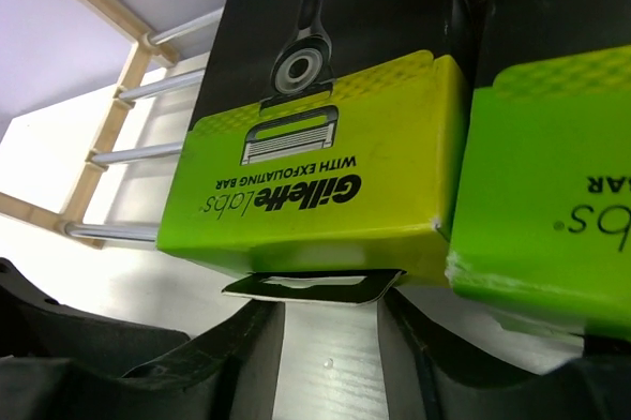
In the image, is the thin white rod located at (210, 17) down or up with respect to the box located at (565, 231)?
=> Up
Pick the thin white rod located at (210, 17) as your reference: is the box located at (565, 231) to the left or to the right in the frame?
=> Right
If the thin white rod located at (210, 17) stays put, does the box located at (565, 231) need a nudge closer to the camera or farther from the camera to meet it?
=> Farther
